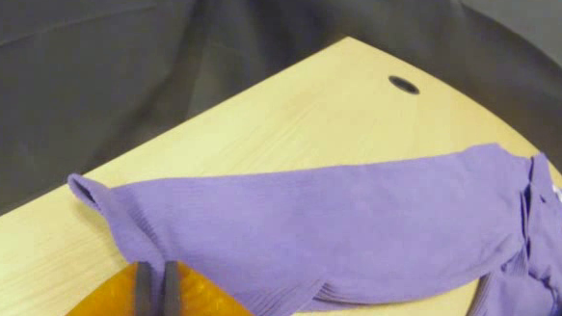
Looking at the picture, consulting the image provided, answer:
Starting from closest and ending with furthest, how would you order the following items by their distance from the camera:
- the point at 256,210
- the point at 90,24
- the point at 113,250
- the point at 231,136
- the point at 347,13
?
the point at 113,250, the point at 256,210, the point at 231,136, the point at 90,24, the point at 347,13

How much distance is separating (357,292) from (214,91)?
0.968m

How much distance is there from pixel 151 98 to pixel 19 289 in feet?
2.702

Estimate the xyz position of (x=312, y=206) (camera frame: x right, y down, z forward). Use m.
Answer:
(0.024, 0.038, 0.218)

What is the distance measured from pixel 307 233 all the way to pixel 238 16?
32.78 inches

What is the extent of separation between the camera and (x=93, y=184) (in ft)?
0.529

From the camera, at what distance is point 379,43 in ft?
2.183

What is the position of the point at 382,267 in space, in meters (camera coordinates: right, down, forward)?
(0.080, 0.086, 0.204)

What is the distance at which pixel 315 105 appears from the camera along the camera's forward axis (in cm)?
37.1

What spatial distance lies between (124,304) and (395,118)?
415mm

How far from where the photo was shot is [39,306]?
11.2 cm

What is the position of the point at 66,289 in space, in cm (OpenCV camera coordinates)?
(-10.9, 8.9, 12.7)

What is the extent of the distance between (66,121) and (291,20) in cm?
66.9

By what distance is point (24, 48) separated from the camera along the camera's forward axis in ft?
1.397

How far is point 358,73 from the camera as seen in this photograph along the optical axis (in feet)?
1.683

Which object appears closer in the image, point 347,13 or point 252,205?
point 252,205

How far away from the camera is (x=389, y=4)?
0.598 meters

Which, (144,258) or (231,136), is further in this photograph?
(231,136)

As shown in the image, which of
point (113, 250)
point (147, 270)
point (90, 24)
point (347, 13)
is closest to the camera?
point (147, 270)

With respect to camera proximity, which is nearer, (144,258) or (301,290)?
(144,258)

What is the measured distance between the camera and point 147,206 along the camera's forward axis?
17.7cm

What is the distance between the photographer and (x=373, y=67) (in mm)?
562

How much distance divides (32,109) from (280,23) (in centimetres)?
69.0
